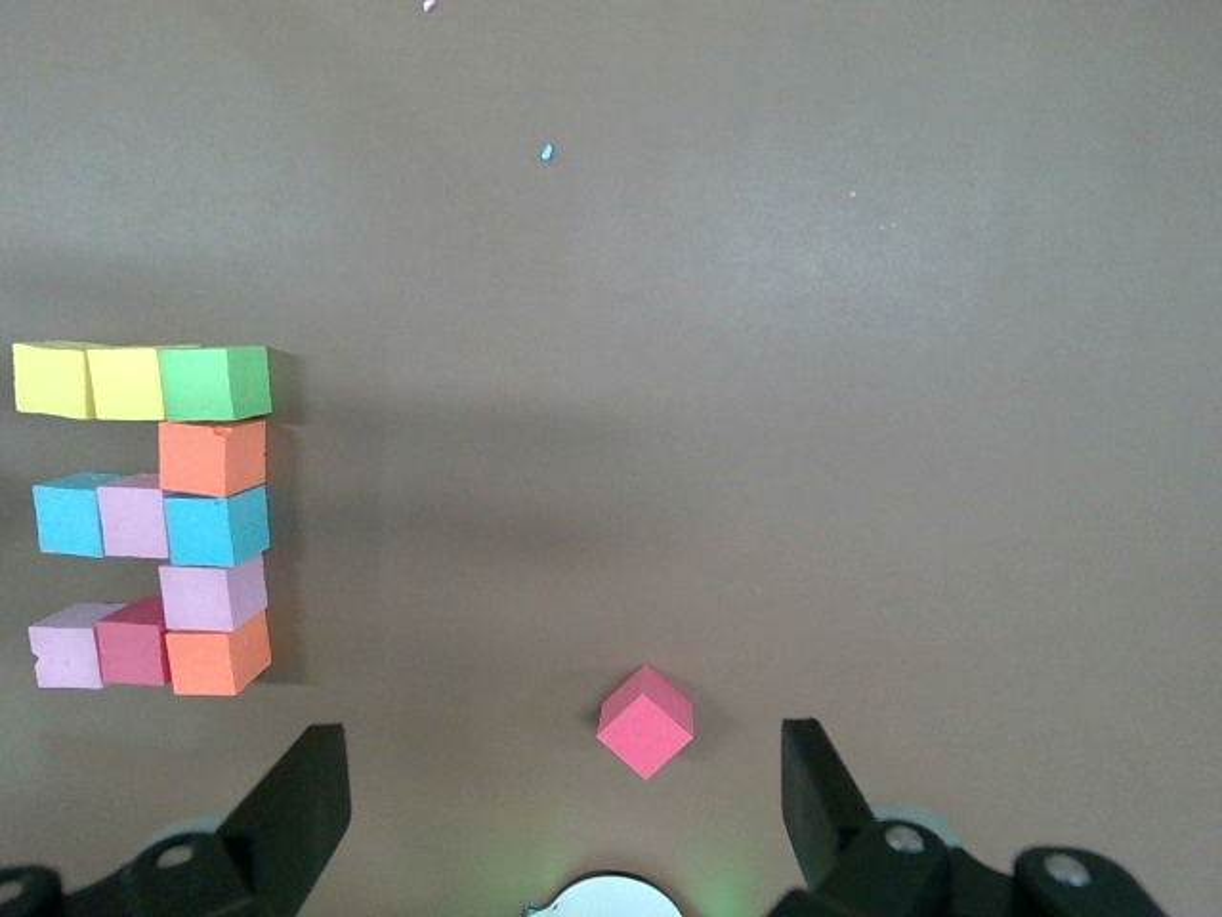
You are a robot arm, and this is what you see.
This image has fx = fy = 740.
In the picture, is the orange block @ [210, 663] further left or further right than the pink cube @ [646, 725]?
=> left
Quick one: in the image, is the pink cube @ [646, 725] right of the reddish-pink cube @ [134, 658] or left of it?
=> right
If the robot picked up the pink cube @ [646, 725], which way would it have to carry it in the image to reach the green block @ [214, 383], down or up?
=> up
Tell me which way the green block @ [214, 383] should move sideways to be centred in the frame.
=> right
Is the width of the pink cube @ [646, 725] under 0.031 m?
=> no
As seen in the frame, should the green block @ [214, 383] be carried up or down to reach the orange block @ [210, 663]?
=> down
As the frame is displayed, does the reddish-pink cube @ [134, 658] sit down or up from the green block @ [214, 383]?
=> down
